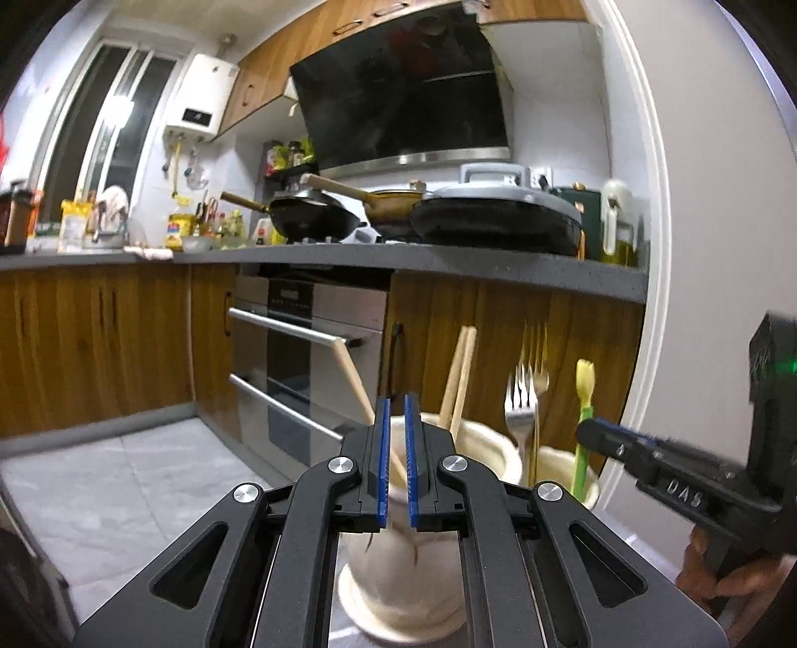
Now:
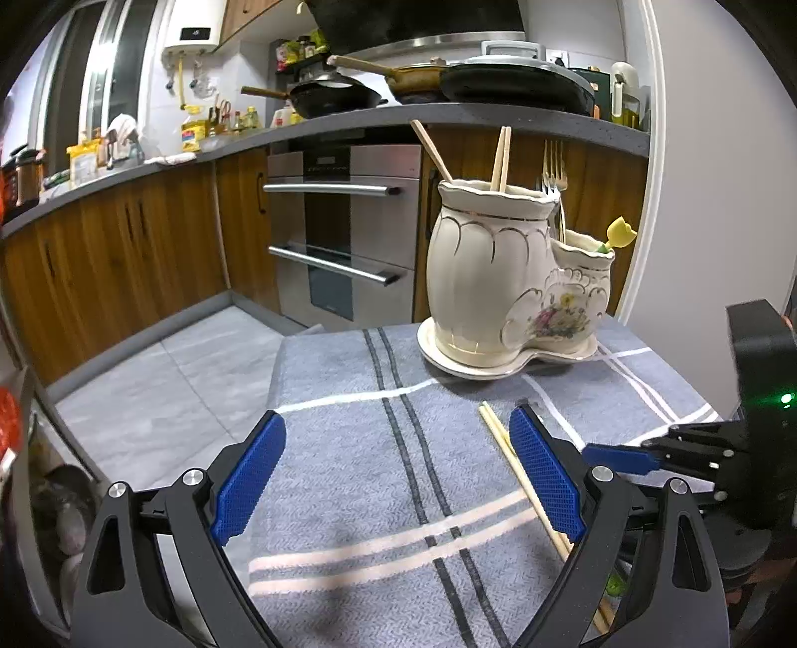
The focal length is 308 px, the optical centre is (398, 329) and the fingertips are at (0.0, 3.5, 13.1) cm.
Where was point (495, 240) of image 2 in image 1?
[418, 549]
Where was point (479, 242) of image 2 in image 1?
[397, 549]
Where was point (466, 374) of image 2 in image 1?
[393, 640]
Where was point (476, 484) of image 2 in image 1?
out of view
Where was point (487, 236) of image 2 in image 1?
[407, 545]
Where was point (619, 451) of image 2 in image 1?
out of view
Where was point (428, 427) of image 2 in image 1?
out of view
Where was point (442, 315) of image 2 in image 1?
[363, 584]
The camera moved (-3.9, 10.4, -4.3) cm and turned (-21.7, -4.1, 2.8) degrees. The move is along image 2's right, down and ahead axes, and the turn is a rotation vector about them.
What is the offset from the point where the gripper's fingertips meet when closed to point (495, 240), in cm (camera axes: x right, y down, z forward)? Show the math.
Match in image 1: (418, 549)
Lens distortion: too large to triangulate
Estimated depth ≈ 17.9 cm
Right of the camera ≈ 6.0 cm
Down from the camera ≈ -5.6 cm
Offset = (right, down, depth) − fingertips = (6.0, -5.6, 17.9) − (0.0, 3.5, 13.1) = (6.0, -9.1, 4.8) cm
Between the fingers? no
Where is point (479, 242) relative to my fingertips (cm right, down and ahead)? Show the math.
Match in image 1: (397, 549)
Lens distortion: too large to triangulate
Estimated depth ≈ 18.2 cm
Right of the camera ≈ 5.1 cm
Down from the camera ≈ -5.5 cm
Offset = (right, down, depth) − fingertips = (5.1, -5.5, 18.2) − (0.0, 3.5, 13.1) = (5.1, -9.0, 5.1) cm
Between the fingers? no
